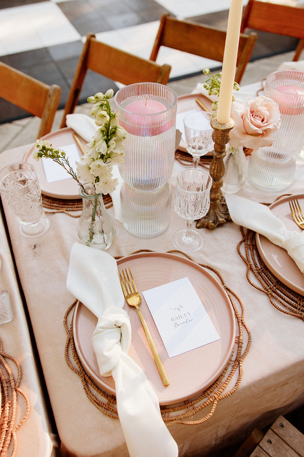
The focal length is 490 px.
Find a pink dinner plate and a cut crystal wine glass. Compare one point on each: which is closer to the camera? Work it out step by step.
Pink dinner plate: pixel (182, 364), depth ~ 78.7 cm
Cut crystal wine glass: pixel (191, 207), depth ~ 90.5 cm
Compare the depths: 78.7 < 90.5
Closer: pink dinner plate
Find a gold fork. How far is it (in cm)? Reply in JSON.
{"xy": [136, 302], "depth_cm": 85.5}
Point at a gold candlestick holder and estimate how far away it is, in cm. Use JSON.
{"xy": [217, 175], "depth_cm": 94.4}
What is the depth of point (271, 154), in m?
1.03
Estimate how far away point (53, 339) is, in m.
0.83
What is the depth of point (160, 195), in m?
0.96
